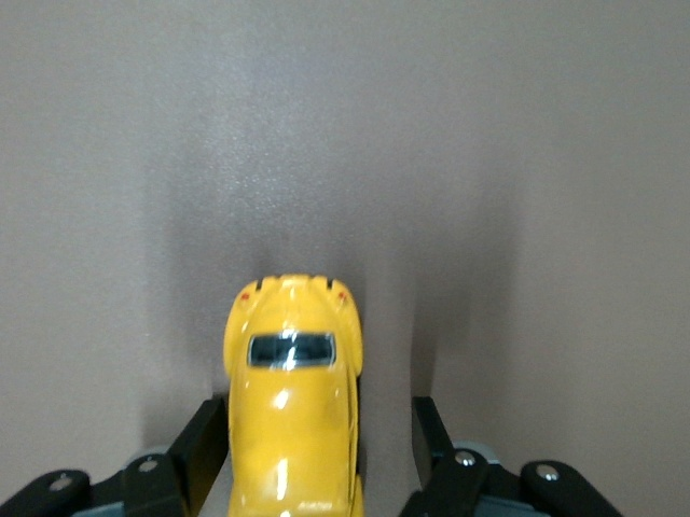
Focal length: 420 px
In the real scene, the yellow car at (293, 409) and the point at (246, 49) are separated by 12.5 cm, point to point.
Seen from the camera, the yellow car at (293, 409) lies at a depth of 12.1 cm.
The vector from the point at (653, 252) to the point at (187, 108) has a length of 18.8 cm.
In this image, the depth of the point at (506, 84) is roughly 15.8 cm.
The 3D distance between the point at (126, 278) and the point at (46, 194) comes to 4.0 cm.
